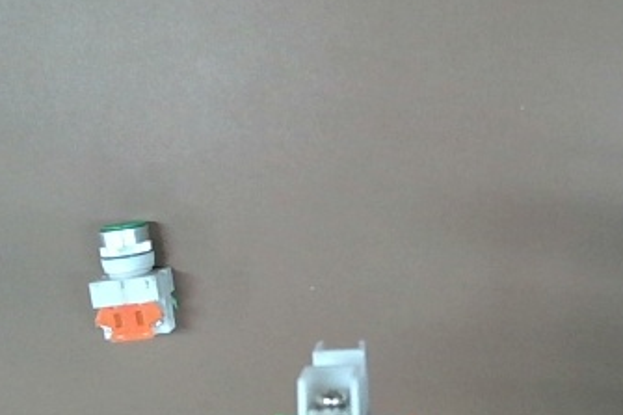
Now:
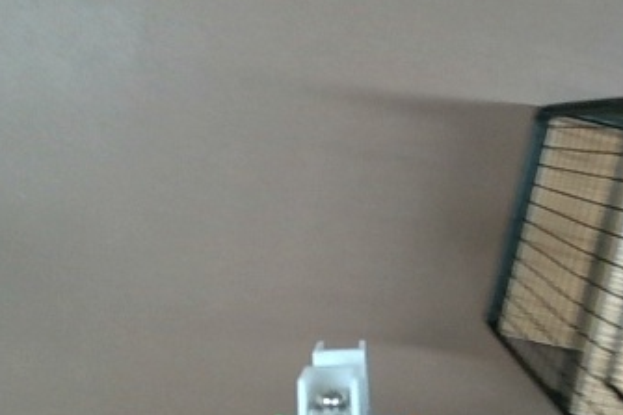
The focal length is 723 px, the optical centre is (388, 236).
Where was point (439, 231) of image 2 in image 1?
out of view
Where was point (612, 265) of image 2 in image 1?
out of view
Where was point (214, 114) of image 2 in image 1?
[536, 190]
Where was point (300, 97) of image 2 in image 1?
out of view
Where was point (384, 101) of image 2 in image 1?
out of view
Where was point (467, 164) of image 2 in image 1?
out of view
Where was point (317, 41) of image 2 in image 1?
out of view
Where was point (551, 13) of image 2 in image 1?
out of view
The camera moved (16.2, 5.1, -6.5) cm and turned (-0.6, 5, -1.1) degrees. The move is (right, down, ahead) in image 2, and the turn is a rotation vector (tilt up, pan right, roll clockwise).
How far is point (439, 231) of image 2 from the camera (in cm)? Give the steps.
In image 1: out of view, so can't triangulate
Depth by eye ≈ 49.6 cm
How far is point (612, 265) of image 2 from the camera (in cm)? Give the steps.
In image 1: out of view, so can't triangulate
Depth by eye ≈ 34.8 cm
